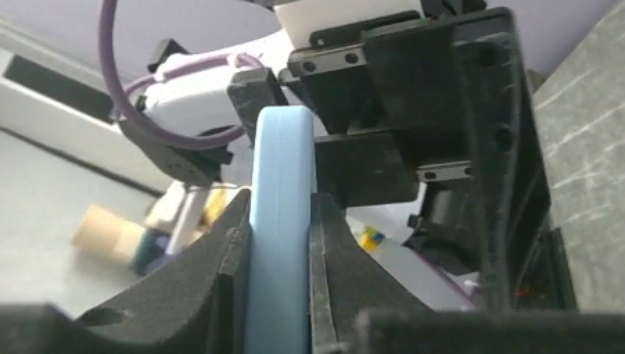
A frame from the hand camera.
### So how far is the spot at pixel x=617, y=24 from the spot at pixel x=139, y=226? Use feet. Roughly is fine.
9 ft

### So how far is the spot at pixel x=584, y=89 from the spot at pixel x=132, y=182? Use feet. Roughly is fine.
11 ft

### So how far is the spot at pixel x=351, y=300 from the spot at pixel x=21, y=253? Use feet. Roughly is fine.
11 ft

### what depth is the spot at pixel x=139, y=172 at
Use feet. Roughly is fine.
12 ft

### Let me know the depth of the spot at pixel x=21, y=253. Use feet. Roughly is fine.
10 ft

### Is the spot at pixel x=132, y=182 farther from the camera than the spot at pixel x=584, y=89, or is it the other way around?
the spot at pixel x=132, y=182

